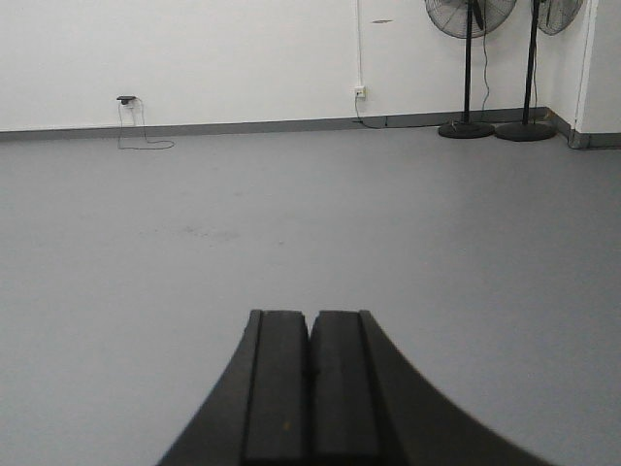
Question: Give me the range from the camera to the white wall @ (194, 49).
Answer: 3.94 m

Question: I want to know how far point (424, 91) is from the camera.
Answer: 3.75 m

Question: Say which is nearer to the lens: point (150, 239) or point (179, 64).
Answer: point (150, 239)

Question: Camera-to-point (509, 236) range?
Answer: 2.01 m

Question: How far back from the lens is point (434, 397)?
Answer: 0.10 m

Question: what depth is point (437, 164) at
Answer: 2.95 m

